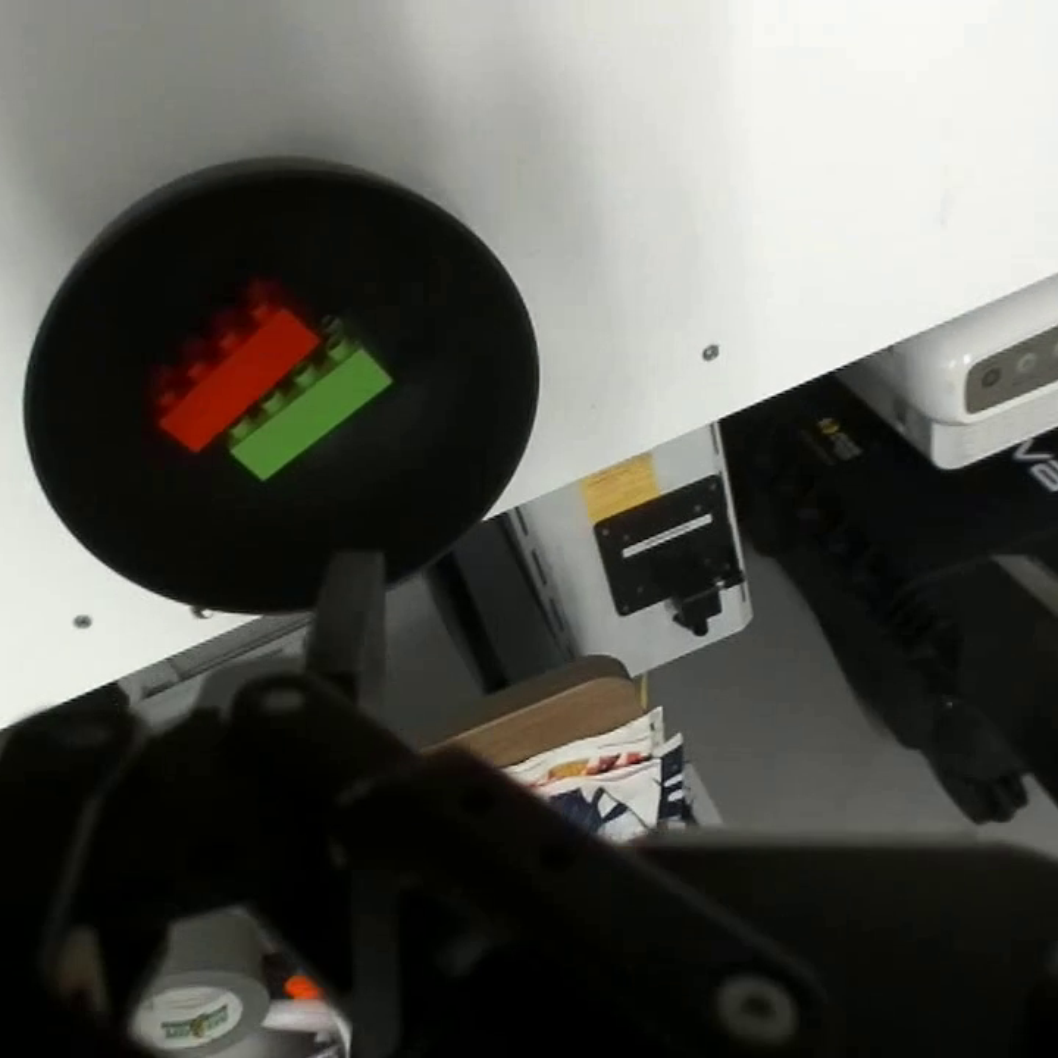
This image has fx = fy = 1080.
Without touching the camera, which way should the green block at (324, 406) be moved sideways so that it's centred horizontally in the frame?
right
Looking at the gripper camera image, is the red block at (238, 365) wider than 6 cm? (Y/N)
N
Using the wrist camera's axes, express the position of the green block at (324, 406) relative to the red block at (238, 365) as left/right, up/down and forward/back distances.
right 2.6 cm, then down 1.2 cm, then forward 2.3 cm
